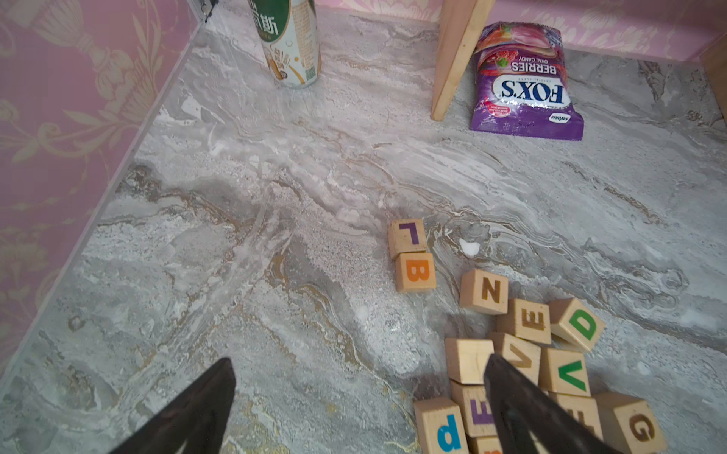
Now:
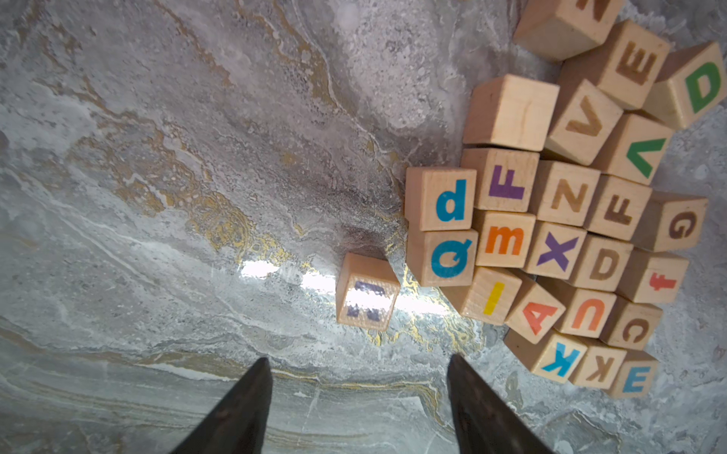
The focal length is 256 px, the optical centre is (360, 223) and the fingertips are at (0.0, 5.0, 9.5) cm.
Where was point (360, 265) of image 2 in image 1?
out of view
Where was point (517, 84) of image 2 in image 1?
[465, 344]
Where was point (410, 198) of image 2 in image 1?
[420, 430]
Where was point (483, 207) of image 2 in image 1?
[473, 434]
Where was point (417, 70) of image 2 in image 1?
[407, 334]
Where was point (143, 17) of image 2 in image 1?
[253, 334]
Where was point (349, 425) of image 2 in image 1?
out of view
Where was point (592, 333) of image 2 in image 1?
out of view
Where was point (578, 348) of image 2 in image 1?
out of view
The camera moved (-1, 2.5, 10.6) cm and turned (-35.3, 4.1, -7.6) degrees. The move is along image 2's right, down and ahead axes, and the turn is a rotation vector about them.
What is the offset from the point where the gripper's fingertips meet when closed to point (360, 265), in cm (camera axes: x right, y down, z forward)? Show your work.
Match in image 1: out of view, so can't triangulate
Estimated depth ≈ 14.5 cm
Right of the camera ≈ 0.0 cm
Down from the camera ≈ 2.2 cm
Offset = (right, down, depth) - fingertips = (0.0, 2.2, 14.5) - (0.0, 5.0, 9.5) = (0.0, -2.8, 5.0) cm
If I closed now, would that point be between the fingertips? no
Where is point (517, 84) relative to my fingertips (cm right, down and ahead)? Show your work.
Match in image 1: (465, 344)
Lens distortion: small, but non-square pixels can throw off triangulation
Estimated depth ≈ 12.0 cm
Right of the camera ≈ 7.4 cm
Down from the camera ≈ -6.1 cm
Offset = (right, down, depth) - fingertips = (7.4, -6.1, 12.0) - (0.0, 5.0, 9.5) = (7.4, -11.1, 2.5) cm
If I closed now, would that point be between the fingertips? no
